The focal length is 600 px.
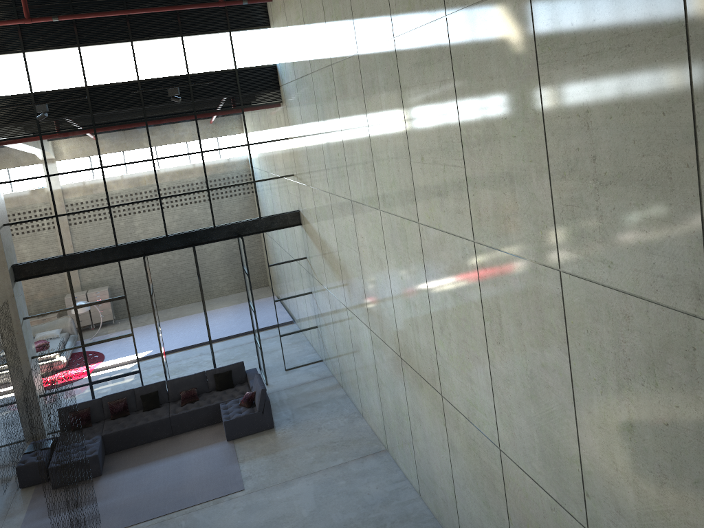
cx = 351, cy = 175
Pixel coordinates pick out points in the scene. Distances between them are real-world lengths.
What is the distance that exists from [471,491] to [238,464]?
17.1 feet

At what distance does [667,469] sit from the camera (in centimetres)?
407

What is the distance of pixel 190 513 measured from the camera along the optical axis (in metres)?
9.78

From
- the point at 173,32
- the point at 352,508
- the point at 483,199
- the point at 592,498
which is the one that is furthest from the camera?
the point at 173,32

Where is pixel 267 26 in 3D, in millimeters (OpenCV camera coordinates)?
(-1971, -3497, 14120)

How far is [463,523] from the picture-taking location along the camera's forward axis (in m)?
7.81

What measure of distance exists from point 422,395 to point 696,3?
6.65m

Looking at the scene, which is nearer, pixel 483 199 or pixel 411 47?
pixel 483 199

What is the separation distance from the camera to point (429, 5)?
624cm

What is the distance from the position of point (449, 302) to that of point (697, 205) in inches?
154

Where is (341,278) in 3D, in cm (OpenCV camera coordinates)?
(-21, 200, 1178)

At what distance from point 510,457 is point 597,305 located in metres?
2.63

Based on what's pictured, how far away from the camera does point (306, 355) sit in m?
14.9

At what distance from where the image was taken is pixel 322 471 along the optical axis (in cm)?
1042

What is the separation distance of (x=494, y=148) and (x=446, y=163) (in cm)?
104

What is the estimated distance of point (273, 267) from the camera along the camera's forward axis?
14538 millimetres

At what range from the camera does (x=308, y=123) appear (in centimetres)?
1220

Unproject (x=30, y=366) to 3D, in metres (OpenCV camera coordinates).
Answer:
(-6.85, 4.07, 12.86)

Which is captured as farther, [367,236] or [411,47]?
[367,236]

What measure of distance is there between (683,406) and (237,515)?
7.96m

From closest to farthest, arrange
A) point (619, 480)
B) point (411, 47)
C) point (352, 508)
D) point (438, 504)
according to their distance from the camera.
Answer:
point (619, 480) → point (411, 47) → point (438, 504) → point (352, 508)

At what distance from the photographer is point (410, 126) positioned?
23.8ft

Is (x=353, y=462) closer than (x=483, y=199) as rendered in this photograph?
No
